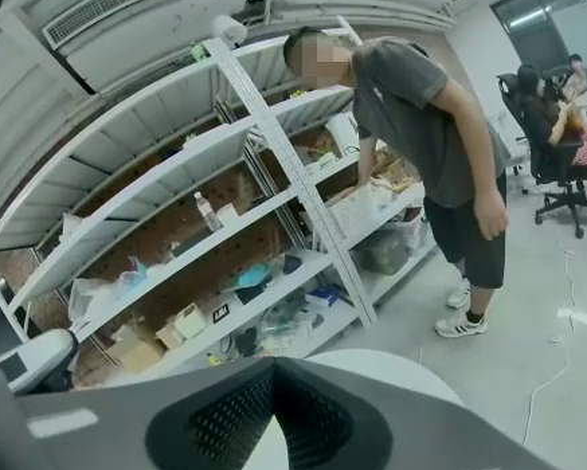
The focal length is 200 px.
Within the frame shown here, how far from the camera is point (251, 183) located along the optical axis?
1579 mm

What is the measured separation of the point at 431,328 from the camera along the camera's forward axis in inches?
37.99

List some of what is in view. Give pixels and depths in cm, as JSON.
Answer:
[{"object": "table", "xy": [388, 368], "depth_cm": 32.2}]

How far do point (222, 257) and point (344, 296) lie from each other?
0.96 metres

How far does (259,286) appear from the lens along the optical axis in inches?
42.41

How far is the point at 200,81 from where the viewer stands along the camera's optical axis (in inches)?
38.05

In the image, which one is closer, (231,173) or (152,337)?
(152,337)

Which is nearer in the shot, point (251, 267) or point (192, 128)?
point (251, 267)

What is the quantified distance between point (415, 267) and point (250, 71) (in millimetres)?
1846

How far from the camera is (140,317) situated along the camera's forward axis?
93.2cm

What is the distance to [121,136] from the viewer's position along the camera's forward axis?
36.11 inches

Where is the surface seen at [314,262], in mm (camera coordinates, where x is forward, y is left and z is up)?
(1105, -119, -150)

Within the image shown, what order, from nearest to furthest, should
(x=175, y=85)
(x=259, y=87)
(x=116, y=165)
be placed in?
(x=175, y=85) → (x=116, y=165) → (x=259, y=87)

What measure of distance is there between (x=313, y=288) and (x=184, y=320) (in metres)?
1.02

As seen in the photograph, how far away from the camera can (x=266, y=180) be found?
1.52m

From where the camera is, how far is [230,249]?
5.036ft

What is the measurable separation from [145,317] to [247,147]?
1.36m

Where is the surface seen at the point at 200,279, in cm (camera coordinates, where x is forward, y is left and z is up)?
(146.5, 72.5, -34.5)
